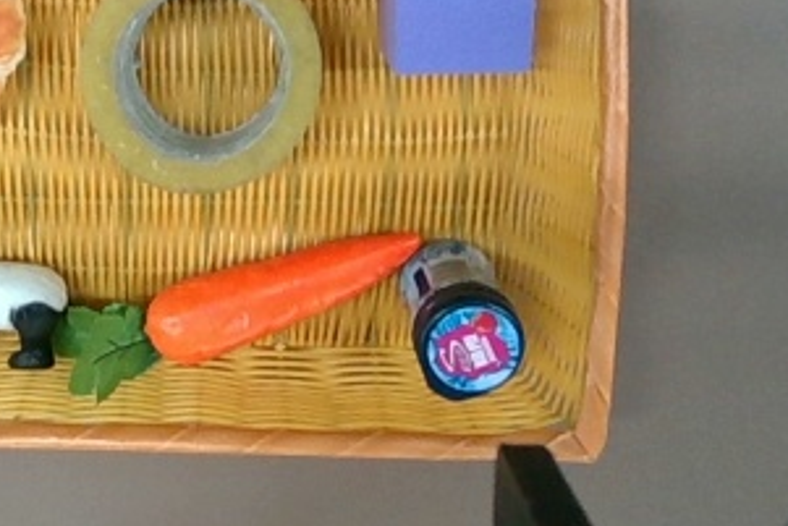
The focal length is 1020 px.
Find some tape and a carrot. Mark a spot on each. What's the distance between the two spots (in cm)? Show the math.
Tape: at (179, 160), depth ≈ 46.8 cm
Carrot: at (213, 312), depth ≈ 50.0 cm
Offset in the image plane ≈ 7.7 cm
Depth offset = 50.0 - 46.8 = 3.2 cm
Straight-line distance = √(offset in the image plane² + depth offset²) = √(7.7² + 3.2²) = 8.3 cm
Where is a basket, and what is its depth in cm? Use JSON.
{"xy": [503, 163], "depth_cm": 51.0}
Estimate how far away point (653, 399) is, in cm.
54.3
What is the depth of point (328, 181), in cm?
51.9
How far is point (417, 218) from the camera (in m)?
0.519
